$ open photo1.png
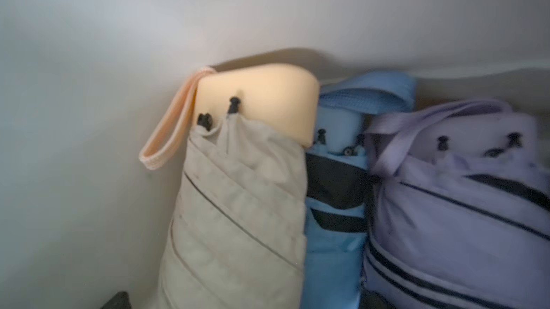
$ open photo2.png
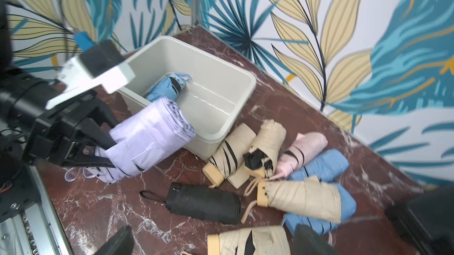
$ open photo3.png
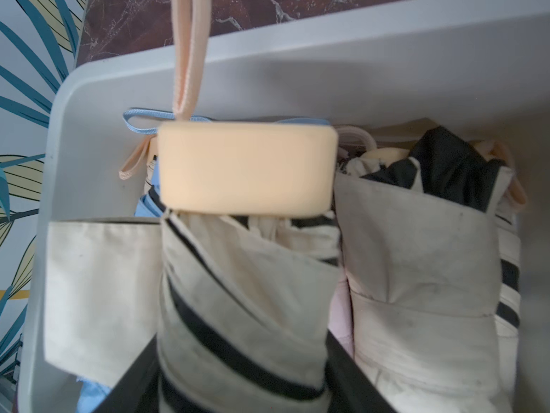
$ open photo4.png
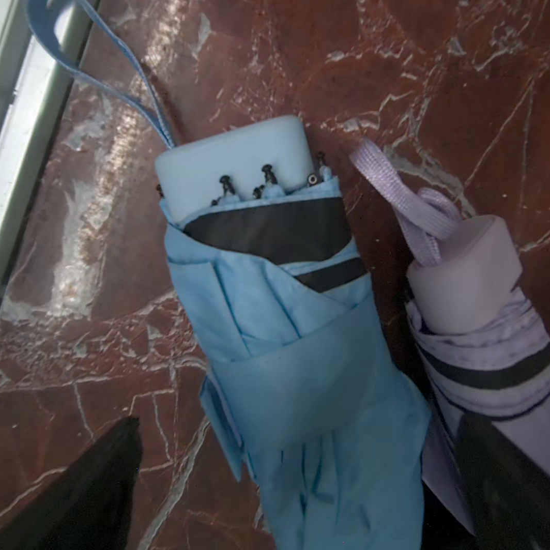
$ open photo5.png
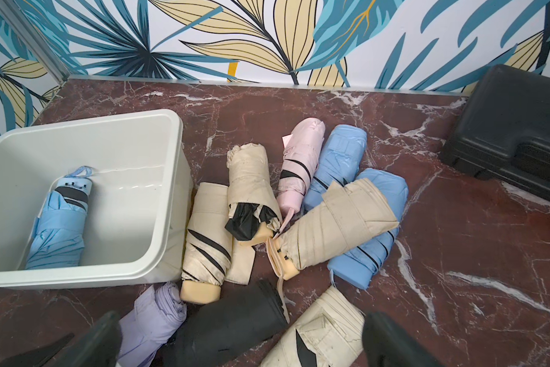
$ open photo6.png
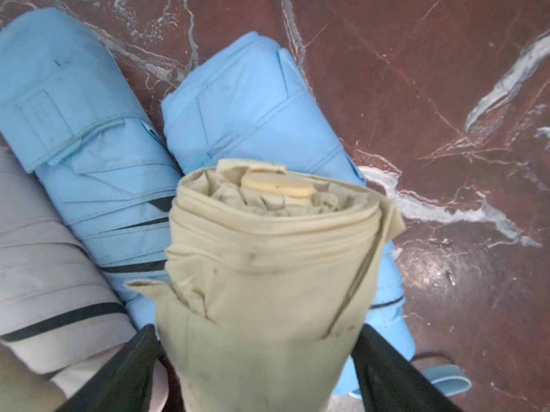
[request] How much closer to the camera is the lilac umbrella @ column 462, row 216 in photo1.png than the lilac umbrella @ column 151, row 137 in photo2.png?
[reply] 5.7 inches.
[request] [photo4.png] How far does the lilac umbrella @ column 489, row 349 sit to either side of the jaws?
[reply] 2.6 inches right.
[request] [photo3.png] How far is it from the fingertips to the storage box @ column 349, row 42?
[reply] 4.5 inches.
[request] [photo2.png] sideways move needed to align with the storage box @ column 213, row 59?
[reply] 0.4 inches left.
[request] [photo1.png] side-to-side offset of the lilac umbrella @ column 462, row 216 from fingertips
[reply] 3.0 inches right.
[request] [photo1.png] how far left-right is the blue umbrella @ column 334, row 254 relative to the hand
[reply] 1.5 inches right.
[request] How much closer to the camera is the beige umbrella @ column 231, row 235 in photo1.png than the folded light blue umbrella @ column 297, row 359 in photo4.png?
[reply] 1.5 inches.
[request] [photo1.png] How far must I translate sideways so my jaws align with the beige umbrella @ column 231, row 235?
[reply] 0.2 inches left.
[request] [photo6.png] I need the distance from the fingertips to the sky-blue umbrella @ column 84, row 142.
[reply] 4.3 inches.
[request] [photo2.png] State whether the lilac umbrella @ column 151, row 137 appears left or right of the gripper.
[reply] Left.
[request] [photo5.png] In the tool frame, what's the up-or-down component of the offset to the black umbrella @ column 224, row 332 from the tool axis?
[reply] 8.1 inches down.
